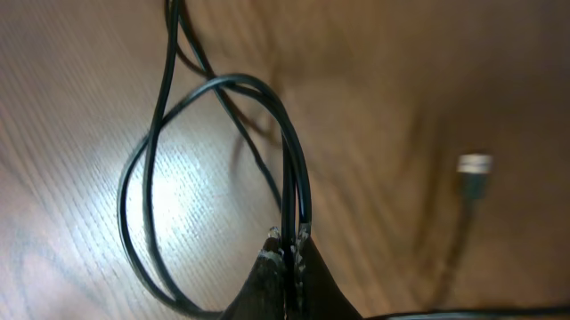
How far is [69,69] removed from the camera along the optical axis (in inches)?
9.41

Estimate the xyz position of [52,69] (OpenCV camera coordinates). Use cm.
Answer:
(-19.3, -7.5, 24.1)

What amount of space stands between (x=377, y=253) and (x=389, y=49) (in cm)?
15.6

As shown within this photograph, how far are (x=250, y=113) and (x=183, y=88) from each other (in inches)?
2.28

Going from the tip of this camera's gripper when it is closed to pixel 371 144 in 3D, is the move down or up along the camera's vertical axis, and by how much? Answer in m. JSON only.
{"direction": "up", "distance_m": 0.045}

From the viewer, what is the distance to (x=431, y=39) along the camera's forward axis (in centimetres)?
20.9

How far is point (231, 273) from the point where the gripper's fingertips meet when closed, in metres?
0.16

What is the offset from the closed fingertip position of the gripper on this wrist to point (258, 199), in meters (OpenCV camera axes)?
(-0.018, -0.002, 0.137)

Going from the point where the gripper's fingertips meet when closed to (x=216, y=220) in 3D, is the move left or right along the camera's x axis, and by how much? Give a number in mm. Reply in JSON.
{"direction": "left", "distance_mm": 53}

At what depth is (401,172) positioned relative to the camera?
0.719ft

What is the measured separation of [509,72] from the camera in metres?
0.21

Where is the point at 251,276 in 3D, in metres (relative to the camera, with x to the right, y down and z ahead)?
(-0.007, 0.028, 0.068)

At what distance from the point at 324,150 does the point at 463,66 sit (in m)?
0.12

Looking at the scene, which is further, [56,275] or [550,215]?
[56,275]

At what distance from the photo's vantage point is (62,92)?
0.792 feet

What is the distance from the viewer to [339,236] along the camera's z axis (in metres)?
0.23

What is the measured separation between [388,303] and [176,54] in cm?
26.0

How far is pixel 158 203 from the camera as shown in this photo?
0.24 meters

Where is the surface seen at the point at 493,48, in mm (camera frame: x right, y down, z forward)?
(152, -79, 206)

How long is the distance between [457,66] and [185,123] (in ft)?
0.69

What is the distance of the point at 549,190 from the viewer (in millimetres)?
210

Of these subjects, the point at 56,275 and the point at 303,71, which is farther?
the point at 56,275

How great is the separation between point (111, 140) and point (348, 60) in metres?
0.20

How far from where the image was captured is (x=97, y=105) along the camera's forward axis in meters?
0.24
